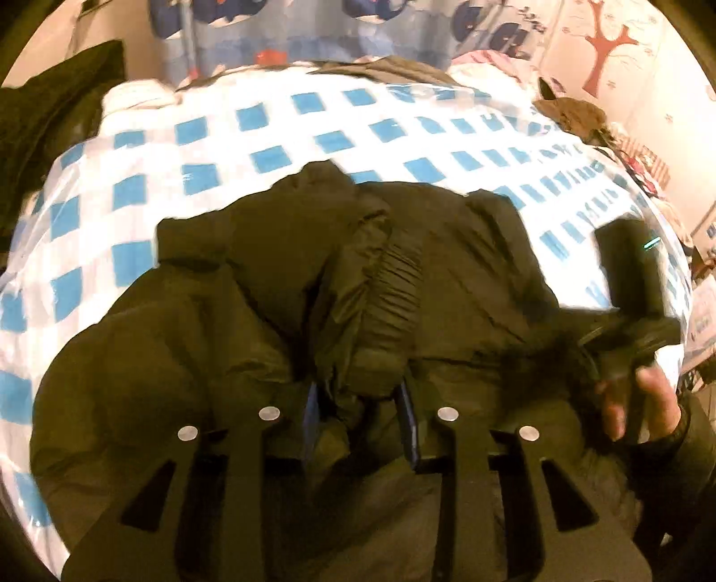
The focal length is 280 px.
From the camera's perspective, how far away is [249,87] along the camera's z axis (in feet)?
1.36

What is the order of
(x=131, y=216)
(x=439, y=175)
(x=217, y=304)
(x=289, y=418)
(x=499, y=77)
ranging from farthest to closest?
(x=499, y=77) → (x=439, y=175) → (x=131, y=216) → (x=217, y=304) → (x=289, y=418)

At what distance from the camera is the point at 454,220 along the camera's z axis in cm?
28.1

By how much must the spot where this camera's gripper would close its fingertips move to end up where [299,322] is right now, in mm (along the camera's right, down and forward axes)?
(-40, -12, 69)

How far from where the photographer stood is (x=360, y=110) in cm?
45.9

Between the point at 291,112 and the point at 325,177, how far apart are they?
234 millimetres

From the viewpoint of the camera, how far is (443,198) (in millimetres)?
304

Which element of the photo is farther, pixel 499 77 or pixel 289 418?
pixel 499 77

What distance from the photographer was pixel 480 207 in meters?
0.29

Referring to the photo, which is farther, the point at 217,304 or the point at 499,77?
the point at 499,77

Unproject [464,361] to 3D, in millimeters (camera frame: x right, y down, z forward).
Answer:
(89, 57, 208)

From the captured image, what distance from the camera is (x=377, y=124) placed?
0.45 meters

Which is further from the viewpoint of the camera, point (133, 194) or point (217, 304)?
point (133, 194)

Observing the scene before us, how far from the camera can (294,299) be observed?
0.20 metres

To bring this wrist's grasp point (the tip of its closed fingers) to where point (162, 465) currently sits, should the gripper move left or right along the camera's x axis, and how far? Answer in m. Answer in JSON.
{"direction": "left", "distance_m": 0.050}

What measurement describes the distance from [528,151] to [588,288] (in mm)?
431

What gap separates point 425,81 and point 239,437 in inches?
30.58

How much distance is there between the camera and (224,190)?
34.7 centimetres

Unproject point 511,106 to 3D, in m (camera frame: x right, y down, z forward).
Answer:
(0.448, -0.529, 0.563)

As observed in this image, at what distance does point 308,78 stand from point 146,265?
1.641 ft

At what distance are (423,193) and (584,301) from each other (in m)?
0.29

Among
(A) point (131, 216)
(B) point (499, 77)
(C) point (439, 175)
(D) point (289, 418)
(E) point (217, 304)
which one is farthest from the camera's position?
(B) point (499, 77)

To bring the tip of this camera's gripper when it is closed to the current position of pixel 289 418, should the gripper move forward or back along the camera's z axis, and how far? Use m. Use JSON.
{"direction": "back", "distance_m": 0.053}

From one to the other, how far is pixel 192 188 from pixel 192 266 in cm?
18.7

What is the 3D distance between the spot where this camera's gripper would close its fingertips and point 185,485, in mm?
96

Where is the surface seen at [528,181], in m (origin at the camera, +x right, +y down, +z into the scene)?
(0.373, -0.235, 0.474)

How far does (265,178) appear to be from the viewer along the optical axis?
0.37 metres
